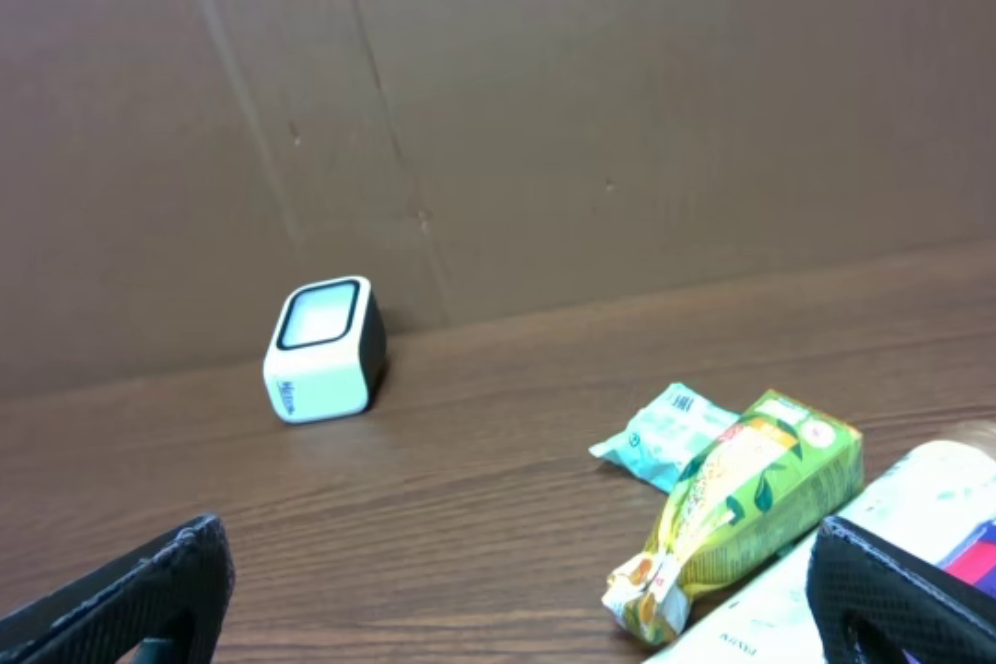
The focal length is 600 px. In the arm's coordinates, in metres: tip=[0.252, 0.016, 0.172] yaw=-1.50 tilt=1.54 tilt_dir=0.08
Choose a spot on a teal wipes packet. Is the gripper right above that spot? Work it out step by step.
Teal wipes packet: pixel (679, 423)
Going straight down, the gripper lands: below the image
Offset right in the image ≈ 0.066 m
Offset up in the image ≈ 0.244 m
Image right, in the arm's axes = (cos(yaw), sin(yaw)) = (cos(-1.50), sin(-1.50)) = (0.071, -0.997)
Image up, in the arm's axes = (-sin(yaw), cos(yaw)) = (0.997, 0.071)
Move = offset right × image right + offset up × image up = 0.066 × (0.071, -0.997) + 0.244 × (0.997, 0.071) = (0.248, -0.048) m
Target = tip + move = (0.252, 0.016) + (0.248, -0.048) = (0.500, -0.032) m
Length of the move = √(0.248² + (-0.048)²) = 0.253 m
Lined up (within 0.02 m)? 0.253 ≥ 0.02, so no
